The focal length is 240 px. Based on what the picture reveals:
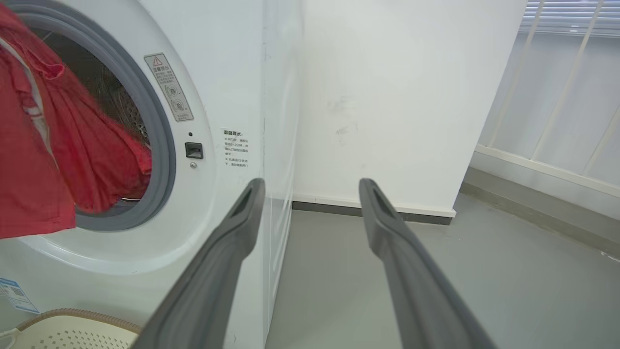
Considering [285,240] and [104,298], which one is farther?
[285,240]

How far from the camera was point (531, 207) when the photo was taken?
1176 millimetres

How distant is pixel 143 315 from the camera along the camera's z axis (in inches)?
18.81

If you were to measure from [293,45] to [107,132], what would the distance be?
34.7 cm

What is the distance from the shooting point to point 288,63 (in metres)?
0.425

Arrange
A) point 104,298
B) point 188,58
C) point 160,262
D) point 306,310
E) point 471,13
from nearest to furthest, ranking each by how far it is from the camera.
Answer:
point 188,58
point 160,262
point 104,298
point 306,310
point 471,13

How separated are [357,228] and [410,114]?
1.613ft

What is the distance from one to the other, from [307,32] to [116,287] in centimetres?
84.8

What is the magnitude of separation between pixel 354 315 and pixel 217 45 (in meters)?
0.690

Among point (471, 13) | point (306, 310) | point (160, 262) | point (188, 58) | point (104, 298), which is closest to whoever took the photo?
point (188, 58)

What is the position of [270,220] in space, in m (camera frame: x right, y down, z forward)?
(-0.065, 0.082, 0.403)

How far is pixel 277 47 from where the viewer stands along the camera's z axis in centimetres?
31.4

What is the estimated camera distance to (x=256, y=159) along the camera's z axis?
30.8cm

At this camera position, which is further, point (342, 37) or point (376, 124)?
point (376, 124)

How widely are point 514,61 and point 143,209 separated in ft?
5.683

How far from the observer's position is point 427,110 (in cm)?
87.8

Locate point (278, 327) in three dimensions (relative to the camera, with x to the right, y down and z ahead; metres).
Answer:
(-0.078, 0.399, 0.605)

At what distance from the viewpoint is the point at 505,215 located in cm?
117.1

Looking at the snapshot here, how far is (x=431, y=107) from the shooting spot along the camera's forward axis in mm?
875

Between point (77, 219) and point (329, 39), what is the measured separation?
0.812 m

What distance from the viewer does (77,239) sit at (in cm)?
42.3

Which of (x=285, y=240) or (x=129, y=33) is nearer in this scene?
(x=129, y=33)

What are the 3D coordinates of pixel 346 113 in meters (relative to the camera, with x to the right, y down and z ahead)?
(0.137, -0.218, 0.900)
